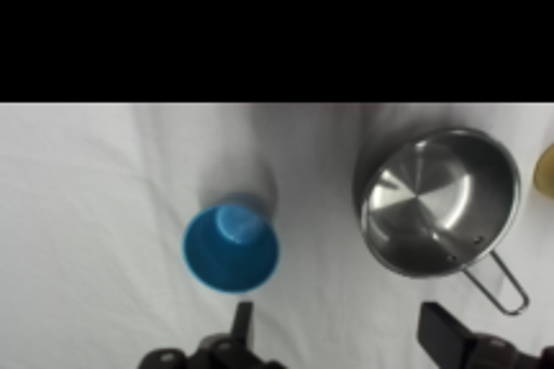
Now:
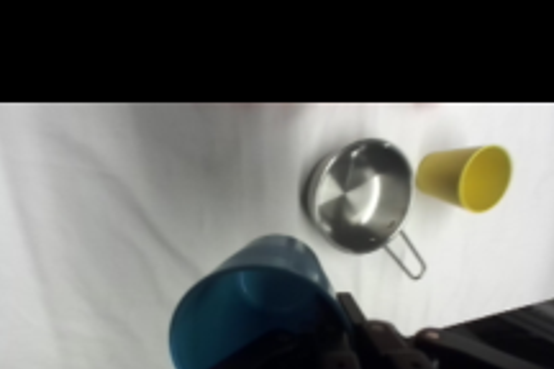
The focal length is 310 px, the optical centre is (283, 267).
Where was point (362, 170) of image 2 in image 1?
[446, 166]
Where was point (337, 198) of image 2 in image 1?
[405, 202]
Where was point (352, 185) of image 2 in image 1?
[429, 186]
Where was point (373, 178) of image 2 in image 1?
[462, 177]
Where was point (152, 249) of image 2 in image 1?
hidden
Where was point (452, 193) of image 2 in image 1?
out of view
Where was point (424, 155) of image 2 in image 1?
[552, 143]
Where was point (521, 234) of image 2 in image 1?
out of view
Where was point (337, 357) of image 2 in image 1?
on the gripper
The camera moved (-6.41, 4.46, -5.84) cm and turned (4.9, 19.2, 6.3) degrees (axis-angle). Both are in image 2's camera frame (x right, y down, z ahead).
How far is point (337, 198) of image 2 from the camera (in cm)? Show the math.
Same point in image 1: (405, 202)
Lens distortion: small
Corrected for the turn = (405, 202) rotated by (-4.9, -19.2, -6.3) degrees = (289, 226)
Shift in x = 289 - 337 = -48 px
Pixels from centre = 289 - 283 = 6 px
Depth = (focal length * move right - pixels from centre * move ahead) / shift = (310 * (-6.41) - 6 * (-5.84)) / (-48) = (-1987.1 - (-35.04)) / (-48) = -1952.06 / (-48) = 40.7 cm
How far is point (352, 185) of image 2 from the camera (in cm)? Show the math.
Same point in image 1: (429, 186)
Lens distortion: small
Corrected for the turn = (429, 186) rotated by (-4.9, -19.2, -6.3) degrees = (307, 211)
Shift in x = 307 - 352 = -45 px
Pixels from centre = 307 - 283 = 24 px
Depth = (focal length * move right - pixels from centre * move ahead) / shift = (310 * (-6.41) - 24 * (-5.84)) / (-45) = (-1987.1 - (-140.16)) / (-45) = -1846.94 / (-45) = 41.0 cm
